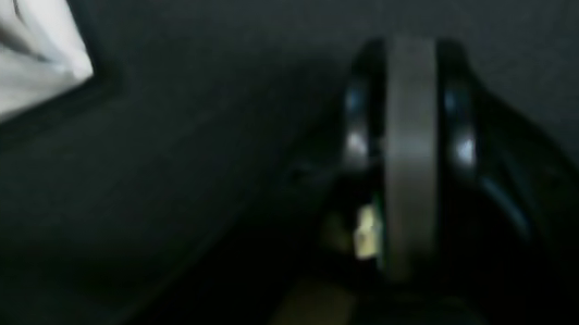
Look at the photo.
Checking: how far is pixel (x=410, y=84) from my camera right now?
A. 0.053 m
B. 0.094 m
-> B.
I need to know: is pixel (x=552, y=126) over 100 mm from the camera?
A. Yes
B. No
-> A.
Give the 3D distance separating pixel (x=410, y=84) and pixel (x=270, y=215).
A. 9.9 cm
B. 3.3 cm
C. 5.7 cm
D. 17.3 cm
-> B.
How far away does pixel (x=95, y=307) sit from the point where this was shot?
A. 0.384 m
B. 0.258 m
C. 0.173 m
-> B.
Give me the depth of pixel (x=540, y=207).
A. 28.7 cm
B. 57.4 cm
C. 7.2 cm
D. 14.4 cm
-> C.
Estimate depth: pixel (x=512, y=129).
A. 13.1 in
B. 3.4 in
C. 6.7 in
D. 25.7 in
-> B.
